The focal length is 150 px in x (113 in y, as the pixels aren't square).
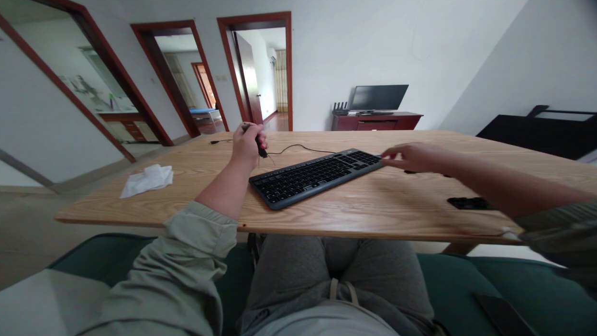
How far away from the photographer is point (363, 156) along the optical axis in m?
0.518

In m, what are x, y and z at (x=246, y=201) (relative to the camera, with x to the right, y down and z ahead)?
(-0.117, 0.100, 0.321)

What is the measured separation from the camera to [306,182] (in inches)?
14.74

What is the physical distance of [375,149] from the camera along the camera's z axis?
2.039ft

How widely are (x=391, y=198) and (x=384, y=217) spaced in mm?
79

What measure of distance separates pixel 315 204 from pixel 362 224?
0.095 meters

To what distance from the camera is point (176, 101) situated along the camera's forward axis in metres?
2.272

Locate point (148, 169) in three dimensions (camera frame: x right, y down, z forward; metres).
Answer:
(-0.473, 0.007, 0.423)

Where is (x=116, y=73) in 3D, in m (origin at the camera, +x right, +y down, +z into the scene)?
(-2.150, -1.467, 1.540)

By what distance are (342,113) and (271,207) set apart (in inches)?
97.09

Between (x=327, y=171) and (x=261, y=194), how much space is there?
0.201 m

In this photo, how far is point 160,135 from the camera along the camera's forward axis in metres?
2.375

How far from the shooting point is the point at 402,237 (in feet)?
0.882

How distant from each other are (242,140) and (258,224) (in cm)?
20.6

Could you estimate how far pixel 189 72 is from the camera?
4357 mm

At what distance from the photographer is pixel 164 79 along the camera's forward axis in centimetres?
204.3

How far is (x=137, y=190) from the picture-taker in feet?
1.131

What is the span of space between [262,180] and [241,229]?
0.496 feet

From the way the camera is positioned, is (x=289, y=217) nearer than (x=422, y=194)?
Yes
